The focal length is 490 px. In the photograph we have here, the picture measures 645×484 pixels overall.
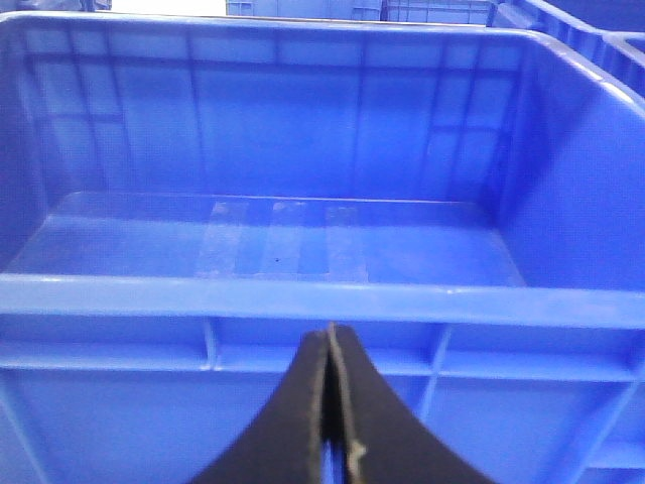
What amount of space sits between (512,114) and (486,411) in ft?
0.95

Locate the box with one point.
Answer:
[302, 243]

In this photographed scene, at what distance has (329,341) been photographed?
105mm

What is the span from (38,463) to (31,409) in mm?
25

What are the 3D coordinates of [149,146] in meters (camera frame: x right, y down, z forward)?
(-0.152, -0.073, 0.426)

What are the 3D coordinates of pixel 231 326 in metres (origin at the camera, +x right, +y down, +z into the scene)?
(-0.029, 0.029, 0.153)

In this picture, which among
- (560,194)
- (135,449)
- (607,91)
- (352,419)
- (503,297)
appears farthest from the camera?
(560,194)

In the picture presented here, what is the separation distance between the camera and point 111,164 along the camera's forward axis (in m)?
0.43

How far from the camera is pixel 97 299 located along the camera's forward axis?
0.462 feet

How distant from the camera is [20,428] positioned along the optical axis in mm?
169

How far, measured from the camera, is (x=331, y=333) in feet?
0.36

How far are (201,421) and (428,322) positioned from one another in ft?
0.30

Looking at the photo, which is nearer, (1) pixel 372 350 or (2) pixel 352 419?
(2) pixel 352 419

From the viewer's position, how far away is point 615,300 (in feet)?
0.47

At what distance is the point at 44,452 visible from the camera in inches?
7.19

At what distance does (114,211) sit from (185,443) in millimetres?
294

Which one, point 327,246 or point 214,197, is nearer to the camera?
point 327,246

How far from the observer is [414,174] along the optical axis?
1.436 feet
